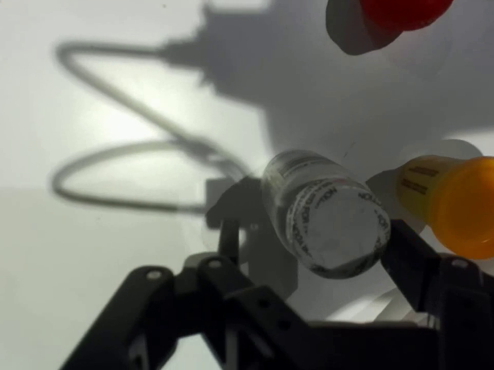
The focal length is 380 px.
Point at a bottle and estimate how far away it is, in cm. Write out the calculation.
Location: (325, 211)
Edges: (287, 249), (353, 178)
Span in pixels = sqrt((353 - 287)**2 + (249 - 178)**2) = 97 px
Physical span ~ 3.9 cm
Depth = focal length * physical span / span in pixels = 380 * 3.9 / 97 = 15.3 cm
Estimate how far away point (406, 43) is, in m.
0.217
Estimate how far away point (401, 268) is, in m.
0.149
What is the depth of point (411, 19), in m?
0.179
